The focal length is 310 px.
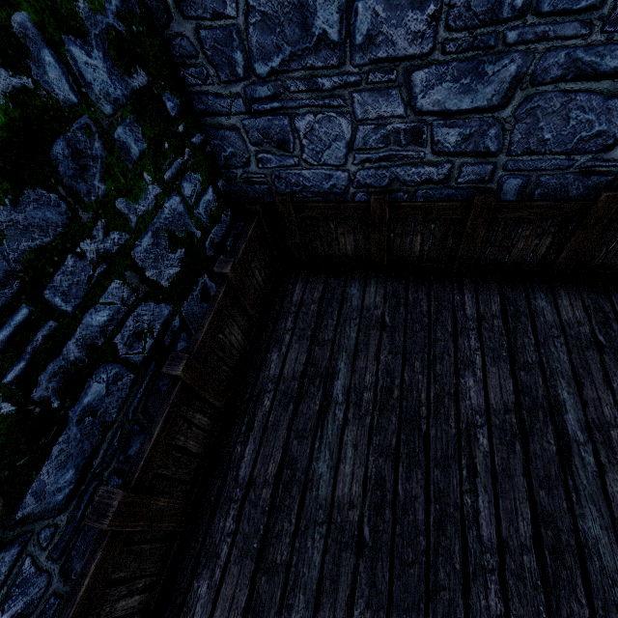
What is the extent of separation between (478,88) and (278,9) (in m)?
1.49

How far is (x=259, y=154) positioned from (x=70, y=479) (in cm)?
296

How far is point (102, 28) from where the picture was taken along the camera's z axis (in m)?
1.90

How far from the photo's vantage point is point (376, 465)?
105 inches

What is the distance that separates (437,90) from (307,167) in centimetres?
123

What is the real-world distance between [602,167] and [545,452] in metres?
2.33

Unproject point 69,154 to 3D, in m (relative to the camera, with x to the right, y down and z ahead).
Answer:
(-1.38, -0.88, 1.77)

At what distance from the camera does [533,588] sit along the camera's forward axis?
2.10m

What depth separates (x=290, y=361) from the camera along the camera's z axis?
3.40m

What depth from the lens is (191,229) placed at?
2.87m

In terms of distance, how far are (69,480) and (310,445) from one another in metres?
1.79

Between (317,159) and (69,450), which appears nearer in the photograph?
(69,450)

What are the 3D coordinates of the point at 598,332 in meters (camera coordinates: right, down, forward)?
(2.82, 0.23, 3.01)

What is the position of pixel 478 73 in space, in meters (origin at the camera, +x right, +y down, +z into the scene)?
(1.18, -1.63, 2.14)

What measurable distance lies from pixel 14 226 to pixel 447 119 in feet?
9.52

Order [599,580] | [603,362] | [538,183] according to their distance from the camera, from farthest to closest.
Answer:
[603,362]
[538,183]
[599,580]

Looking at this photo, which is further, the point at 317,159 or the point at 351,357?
the point at 351,357

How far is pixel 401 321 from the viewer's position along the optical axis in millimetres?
3459

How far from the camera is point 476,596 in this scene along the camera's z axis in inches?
83.4

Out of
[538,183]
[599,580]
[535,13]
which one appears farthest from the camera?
[538,183]

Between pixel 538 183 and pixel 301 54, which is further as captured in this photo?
pixel 538 183

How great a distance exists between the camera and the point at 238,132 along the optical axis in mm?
2871

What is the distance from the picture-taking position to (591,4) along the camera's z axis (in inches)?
69.9
